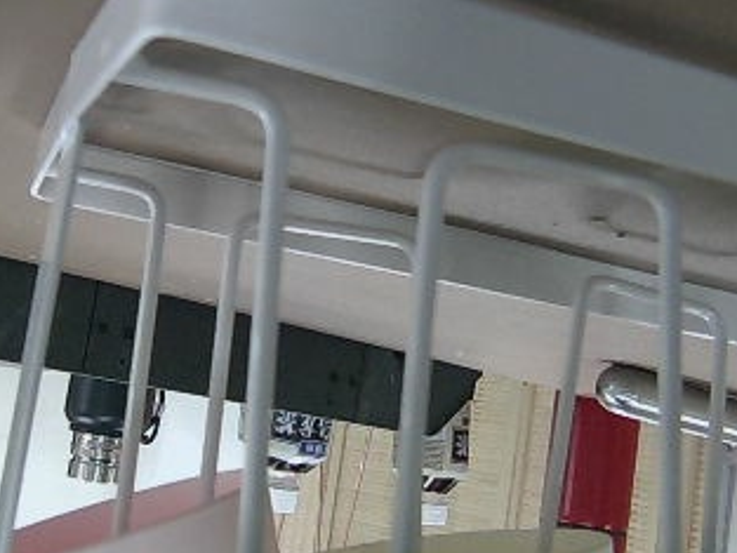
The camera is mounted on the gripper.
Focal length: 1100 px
Along the camera's viewing axis, the spot at pixel (213, 264) is 412 mm out.
Of the spot at pixel (241, 5) and the spot at pixel (455, 132), the one farther from the camera is the spot at pixel (455, 132).
The z-distance from the camera to the spot at pixel (436, 64) is 134 mm.
The real-world distance between the spot at pixel (436, 64) and the spot at pixel (455, 132) is approximately 67 mm.
The spot at pixel (57, 88) lies at roughly 207 mm from the camera.
From the lens, the spot at pixel (427, 69) is about 134 mm away.
In camera coordinates, the spot at pixel (133, 15) has a depth of 130 mm.
